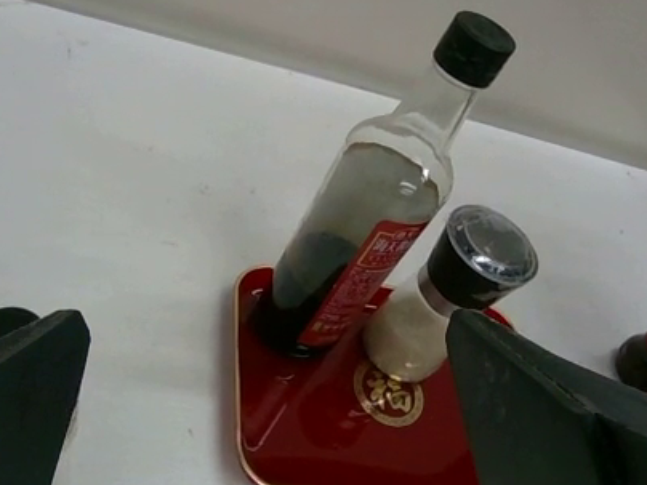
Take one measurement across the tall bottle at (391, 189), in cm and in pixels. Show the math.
Physical size ≈ 6.1 cm
Edges: (337, 159), (436, 214)
Apparent size = √((436 − 337)² + (214 − 159)²) = 113 px
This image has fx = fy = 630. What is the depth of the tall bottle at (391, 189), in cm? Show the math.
Depth = focal length × physical size / apparent size = 630 × 6.1 / 113 = 34.0 cm
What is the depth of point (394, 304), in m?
0.421
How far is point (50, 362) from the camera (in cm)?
12.9
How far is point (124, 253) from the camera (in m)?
0.448
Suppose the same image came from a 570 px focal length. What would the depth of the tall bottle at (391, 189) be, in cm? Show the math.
Depth = focal length × physical size / apparent size = 570 × 6.1 / 113 = 30.8 cm
